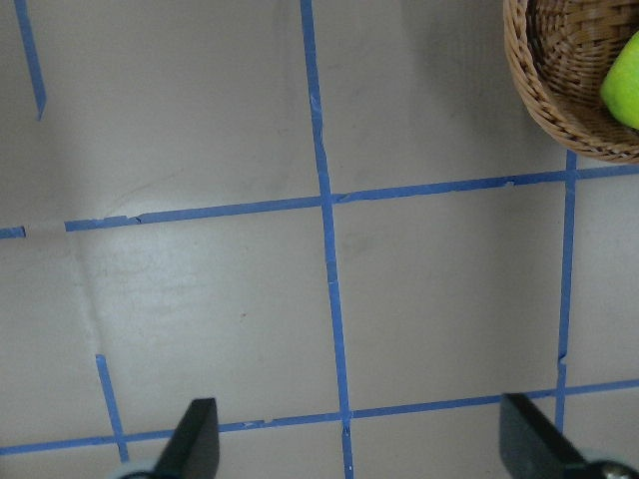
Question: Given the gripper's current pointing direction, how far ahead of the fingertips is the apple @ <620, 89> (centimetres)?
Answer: 22.1 centimetres

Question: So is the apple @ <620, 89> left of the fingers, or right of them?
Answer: right

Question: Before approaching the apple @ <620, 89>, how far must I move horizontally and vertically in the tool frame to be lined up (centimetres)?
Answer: right 22.2 centimetres; up 15.2 centimetres

